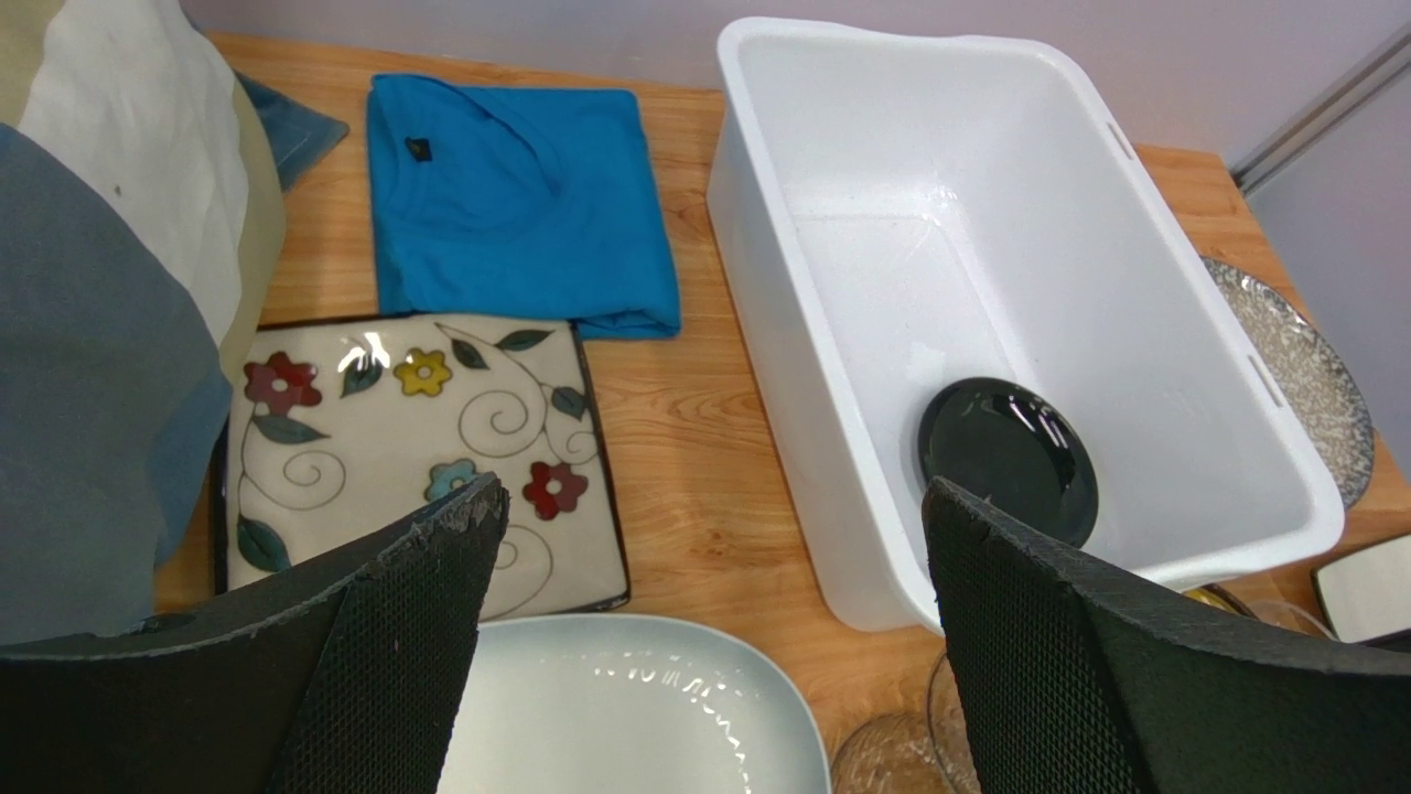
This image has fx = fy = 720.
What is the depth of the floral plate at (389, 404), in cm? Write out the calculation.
Actual span ≈ 21.8 cm
Edge pixels: (224, 467), (607, 467)
Span in pixels = 607 - 224 = 383 px
Depth = focal length × actual span / span in pixels = 720 × 21.8 / 383 = 41.0 cm
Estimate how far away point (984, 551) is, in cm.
11.4
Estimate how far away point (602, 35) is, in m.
0.611
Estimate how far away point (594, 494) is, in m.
0.455
